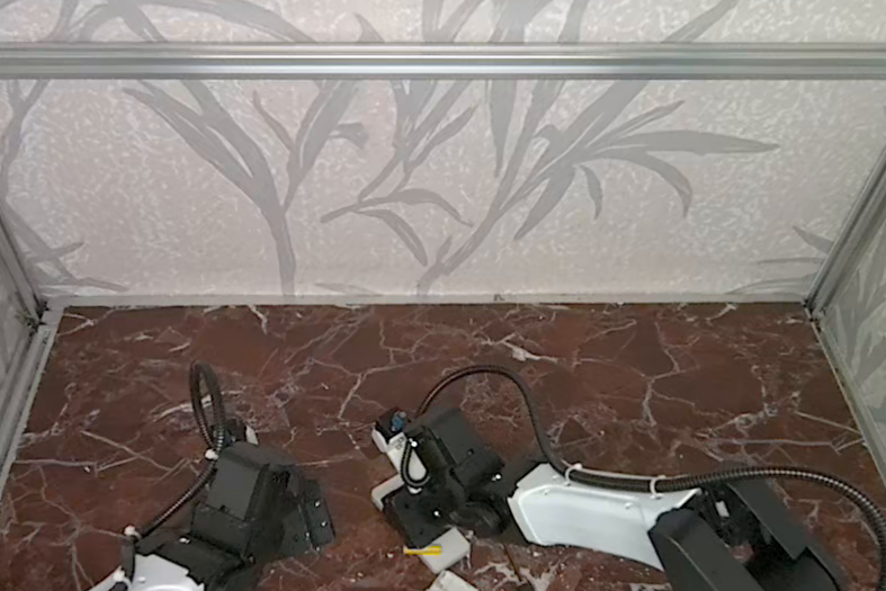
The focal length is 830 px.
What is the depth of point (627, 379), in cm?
116.7
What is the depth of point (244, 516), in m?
0.694
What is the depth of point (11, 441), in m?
1.116
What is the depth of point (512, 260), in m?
1.247
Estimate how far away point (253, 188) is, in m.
1.136
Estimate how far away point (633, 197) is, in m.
1.163
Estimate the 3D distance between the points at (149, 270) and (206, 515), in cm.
65.3
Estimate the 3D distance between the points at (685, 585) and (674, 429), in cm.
58.0
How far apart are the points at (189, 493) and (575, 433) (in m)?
0.576
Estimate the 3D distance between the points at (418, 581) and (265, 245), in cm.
54.9
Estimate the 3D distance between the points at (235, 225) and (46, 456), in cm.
40.6
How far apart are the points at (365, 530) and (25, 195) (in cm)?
65.4
